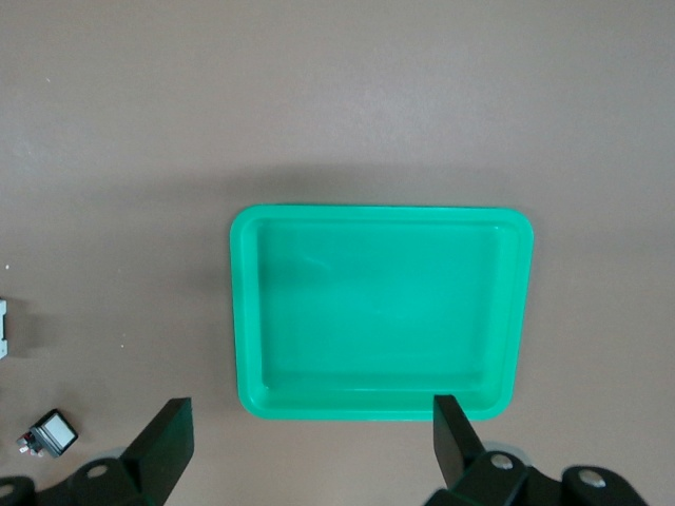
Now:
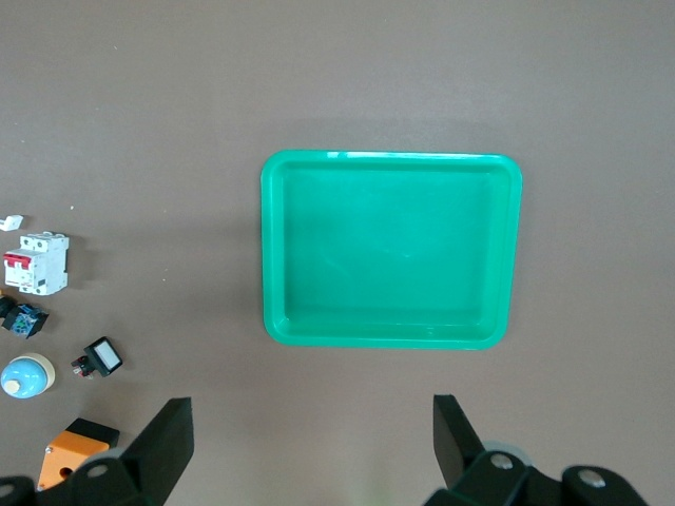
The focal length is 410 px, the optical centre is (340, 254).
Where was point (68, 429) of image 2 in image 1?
out of view
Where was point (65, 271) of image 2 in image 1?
[4, 338]
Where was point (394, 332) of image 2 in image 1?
[387, 402]
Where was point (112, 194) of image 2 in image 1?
[55, 252]
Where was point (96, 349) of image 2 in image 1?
[46, 425]
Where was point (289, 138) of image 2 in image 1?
[263, 187]
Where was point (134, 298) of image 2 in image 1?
[88, 367]
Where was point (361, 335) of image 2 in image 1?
[349, 407]
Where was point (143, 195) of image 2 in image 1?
[93, 253]
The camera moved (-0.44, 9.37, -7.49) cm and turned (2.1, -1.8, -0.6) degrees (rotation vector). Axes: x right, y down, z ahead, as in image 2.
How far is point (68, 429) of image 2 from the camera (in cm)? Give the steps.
Match in image 1: out of view, so can't triangulate
Depth by eye ≈ 60.7 cm
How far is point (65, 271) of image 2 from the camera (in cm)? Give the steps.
Match in image 1: (4, 338)
Lens distortion: small
Without the rotation = (4, 338) rotated by (-2.1, 1.8, 0.6) degrees = (22, 348)
Parallax in y = 348 - 271 = 77 px
Pixels from centre = 348 - 254 = 94 px
Depth = (focal length · move down - pixels from centre · move ahead) / parallax = (410 · 9.37 - 94 · (-7.49)) / 77 = (3841.7 - (-704.06)) / 77 = 4545.76 / 77 = 59.0 cm
